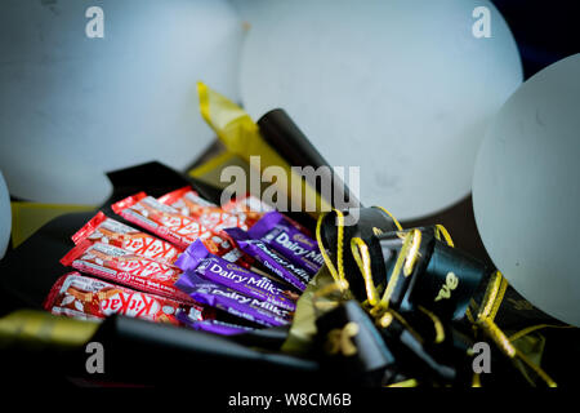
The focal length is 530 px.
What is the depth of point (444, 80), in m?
0.386
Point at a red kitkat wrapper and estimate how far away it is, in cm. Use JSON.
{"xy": [115, 302], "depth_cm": 33.0}
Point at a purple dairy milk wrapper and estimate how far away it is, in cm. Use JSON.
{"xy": [235, 276], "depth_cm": 34.4}
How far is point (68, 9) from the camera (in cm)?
36.3
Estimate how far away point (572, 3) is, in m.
0.445
